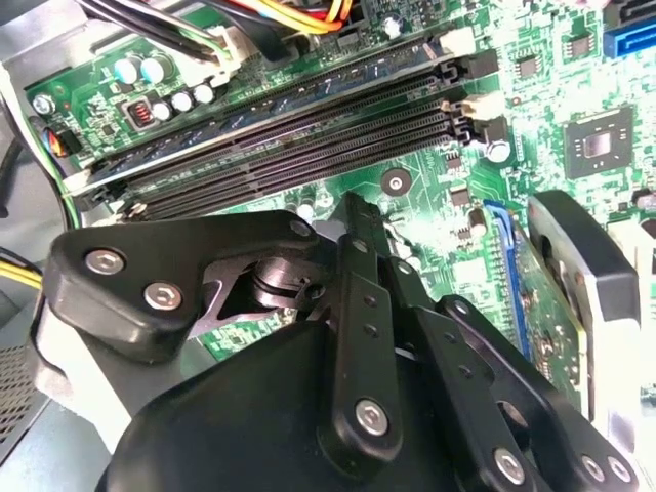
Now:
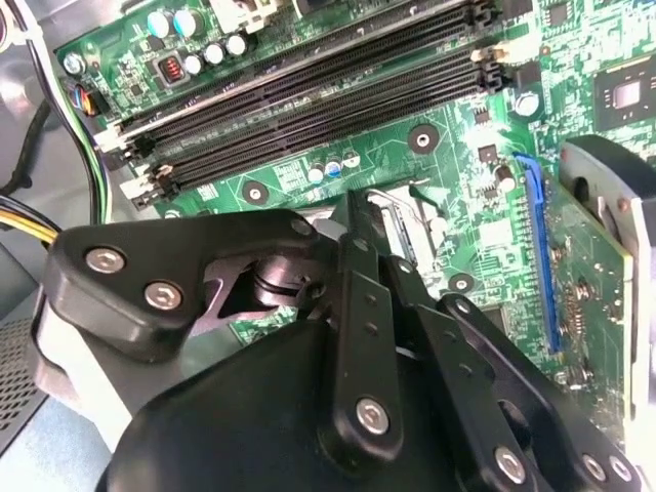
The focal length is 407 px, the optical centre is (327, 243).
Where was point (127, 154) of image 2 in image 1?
[99, 195]
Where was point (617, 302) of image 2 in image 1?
[574, 369]
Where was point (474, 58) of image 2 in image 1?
[444, 108]
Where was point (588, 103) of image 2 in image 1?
[560, 151]
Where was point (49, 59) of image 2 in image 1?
[17, 101]
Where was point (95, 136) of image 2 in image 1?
[66, 180]
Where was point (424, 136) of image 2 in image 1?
[397, 180]
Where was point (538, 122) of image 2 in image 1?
[510, 168]
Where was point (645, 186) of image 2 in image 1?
[599, 262]
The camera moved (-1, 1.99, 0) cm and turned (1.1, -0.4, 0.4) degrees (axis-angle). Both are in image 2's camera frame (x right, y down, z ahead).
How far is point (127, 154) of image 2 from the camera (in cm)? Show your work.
Same point in image 1: (99, 195)
Lens distortion: small
Without the rotation = (99, 195) rotated by (-1.1, 0.4, -0.4) degrees = (103, 205)
Parallax in y = 205 − 154 = 51 px
Pixels from centre = 205 − 243 = -38 px
Depth = (focal length × move down − pixels from centre × move ahead) ÷ parallax = (407 × 1.99 − (-38) × 0) ÷ 51 = (809.93 − 0) ÷ 51 = 809.93 ÷ 51 = 15.9 cm
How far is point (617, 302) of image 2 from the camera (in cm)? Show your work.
Same point in image 1: (574, 369)
Lens distortion: small
Without the rotation = (574, 369) rotated by (-1.1, 0.4, -0.4) degrees = (580, 376)
Parallax in y = 376 − 302 = 74 px
Pixels from centre = 376 − 243 = 133 px
Depth = (focal length × move down − pixels from centre × move ahead) ÷ parallax = (407 × 1.99 − 133 × 0) ÷ 74 = (809.93 − 0) ÷ 74 = 809.93 ÷ 74 = 10.9 cm
